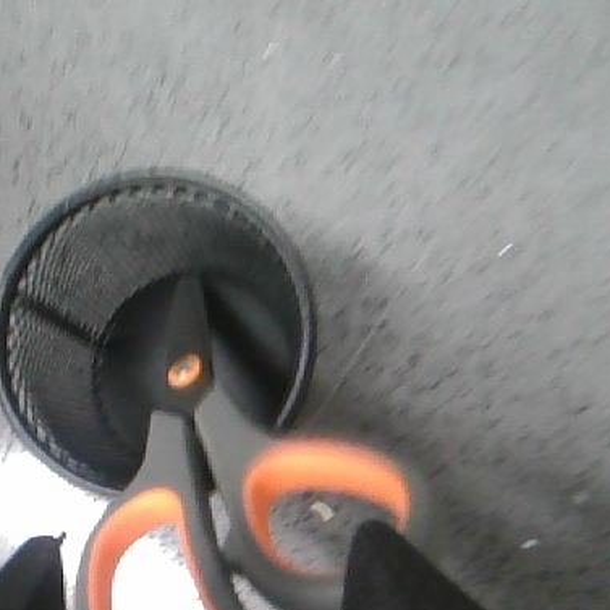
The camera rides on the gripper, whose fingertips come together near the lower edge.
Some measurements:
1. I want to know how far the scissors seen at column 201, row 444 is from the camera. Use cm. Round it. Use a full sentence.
Along the camera's viewing axis, the scissors seen at column 201, row 444 are 19 centimeters out.
